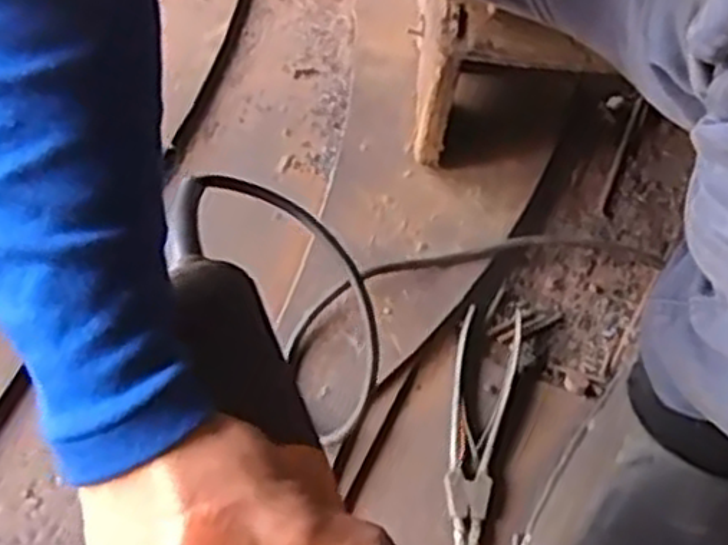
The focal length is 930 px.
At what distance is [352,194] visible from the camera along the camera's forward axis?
26.36 inches

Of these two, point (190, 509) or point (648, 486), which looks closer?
point (190, 509)

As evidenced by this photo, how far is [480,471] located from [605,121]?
31.7cm

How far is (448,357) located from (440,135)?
152 mm

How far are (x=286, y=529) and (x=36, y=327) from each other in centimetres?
10.7

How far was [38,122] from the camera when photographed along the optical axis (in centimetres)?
30.6

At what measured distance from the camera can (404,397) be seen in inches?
23.86

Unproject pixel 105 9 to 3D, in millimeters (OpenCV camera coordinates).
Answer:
(-89, -91, 323)

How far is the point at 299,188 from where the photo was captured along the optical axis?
0.676 m

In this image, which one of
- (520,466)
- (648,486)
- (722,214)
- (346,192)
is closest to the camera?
(722,214)

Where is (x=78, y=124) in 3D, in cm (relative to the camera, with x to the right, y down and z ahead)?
(-9.4, -4.9, 31.0)

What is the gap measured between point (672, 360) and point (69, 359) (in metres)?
0.298

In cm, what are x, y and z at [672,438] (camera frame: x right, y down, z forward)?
(16.7, 9.0, 50.0)

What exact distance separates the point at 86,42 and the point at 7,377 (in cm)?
32.8

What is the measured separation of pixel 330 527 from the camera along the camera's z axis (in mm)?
327

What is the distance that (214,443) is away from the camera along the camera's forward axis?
1.049ft

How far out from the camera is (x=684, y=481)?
498mm

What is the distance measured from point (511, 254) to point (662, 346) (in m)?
0.199

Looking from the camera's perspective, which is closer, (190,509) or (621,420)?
(190,509)

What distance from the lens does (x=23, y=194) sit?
307 mm

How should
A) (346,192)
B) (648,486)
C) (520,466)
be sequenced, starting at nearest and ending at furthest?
(648,486) → (520,466) → (346,192)

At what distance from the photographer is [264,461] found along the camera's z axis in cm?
32.6

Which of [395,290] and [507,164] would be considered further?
[507,164]
